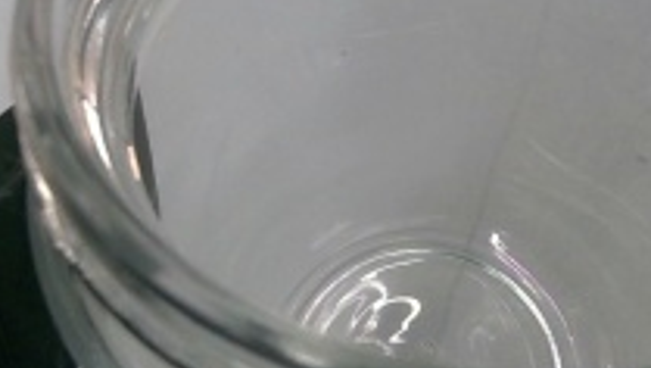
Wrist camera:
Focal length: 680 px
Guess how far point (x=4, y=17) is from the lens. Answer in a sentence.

The camera is separated from point (x=4, y=17) by 11.1 inches.

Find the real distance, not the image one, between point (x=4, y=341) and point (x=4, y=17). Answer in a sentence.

Taking depth into account, point (x=4, y=341) and point (x=4, y=17) are 9.3 inches apart.

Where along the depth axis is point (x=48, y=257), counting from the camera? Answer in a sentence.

The estimated depth of point (x=48, y=257) from the camera is 3.1 inches.

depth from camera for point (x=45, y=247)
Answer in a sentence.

The camera depth at point (x=45, y=247) is 3.1 inches.

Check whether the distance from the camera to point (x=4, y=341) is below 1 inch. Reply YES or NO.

NO

